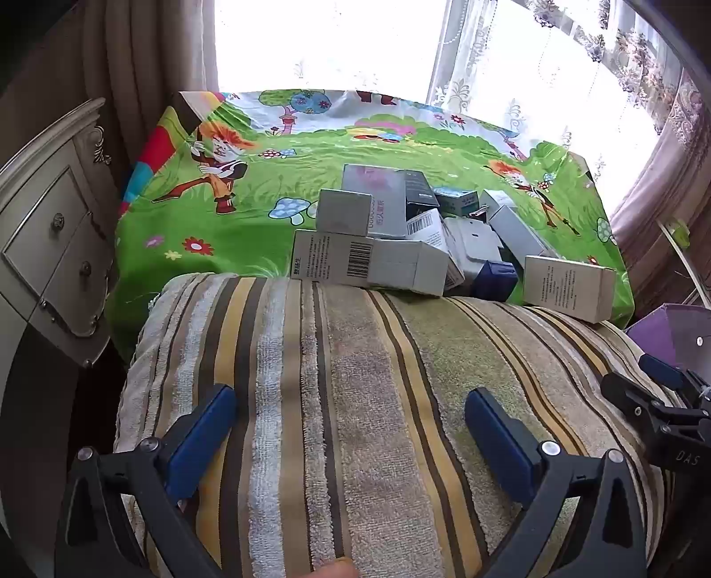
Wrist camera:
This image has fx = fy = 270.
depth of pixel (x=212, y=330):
5.2 inches
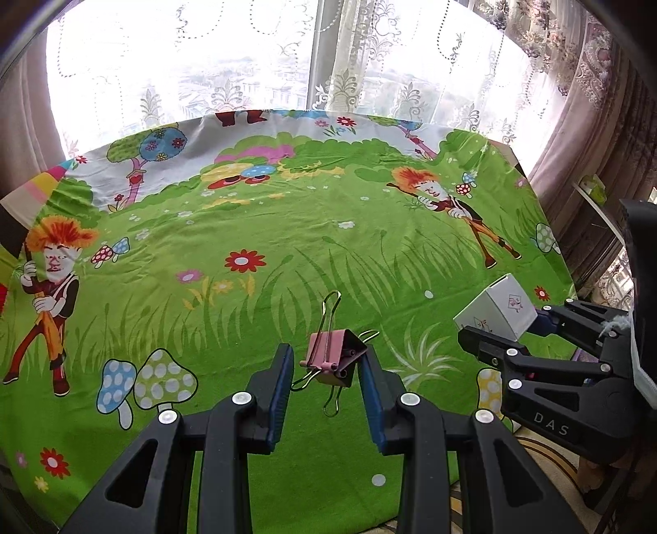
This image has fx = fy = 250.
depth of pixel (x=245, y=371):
7.0 inches
